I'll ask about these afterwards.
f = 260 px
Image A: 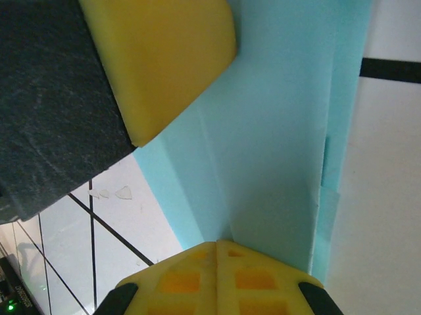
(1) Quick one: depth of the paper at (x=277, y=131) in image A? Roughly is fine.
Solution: ~7 cm
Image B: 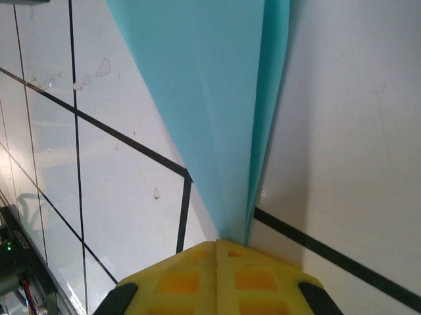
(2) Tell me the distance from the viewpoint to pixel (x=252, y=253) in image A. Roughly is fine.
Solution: ~8 cm
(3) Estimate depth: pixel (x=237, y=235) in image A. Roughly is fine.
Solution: ~9 cm
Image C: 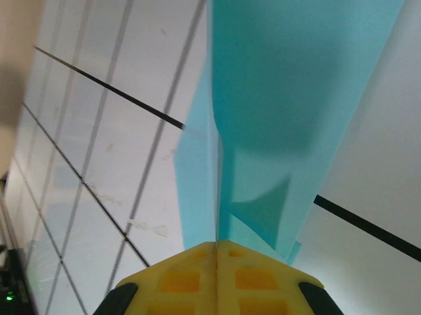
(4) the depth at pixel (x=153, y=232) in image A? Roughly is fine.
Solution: ~12 cm
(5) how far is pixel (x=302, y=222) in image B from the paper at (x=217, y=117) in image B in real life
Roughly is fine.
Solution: ~4 cm
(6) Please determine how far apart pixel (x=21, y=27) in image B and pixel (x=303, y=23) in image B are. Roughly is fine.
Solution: ~22 cm
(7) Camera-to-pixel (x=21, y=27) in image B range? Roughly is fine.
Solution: ~19 cm
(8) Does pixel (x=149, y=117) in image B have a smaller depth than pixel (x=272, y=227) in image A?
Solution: no
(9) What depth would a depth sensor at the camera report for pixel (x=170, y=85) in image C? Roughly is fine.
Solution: ~18 cm
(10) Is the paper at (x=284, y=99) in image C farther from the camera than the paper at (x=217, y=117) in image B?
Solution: yes
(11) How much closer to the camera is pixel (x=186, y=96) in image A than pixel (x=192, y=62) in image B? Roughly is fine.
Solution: 2 cm
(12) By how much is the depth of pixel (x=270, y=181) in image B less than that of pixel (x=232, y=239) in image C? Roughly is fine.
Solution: 6 cm
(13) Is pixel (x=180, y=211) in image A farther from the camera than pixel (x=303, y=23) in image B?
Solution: yes
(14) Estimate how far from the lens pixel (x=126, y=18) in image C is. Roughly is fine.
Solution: ~23 cm
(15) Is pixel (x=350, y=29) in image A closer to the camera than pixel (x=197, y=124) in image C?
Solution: yes
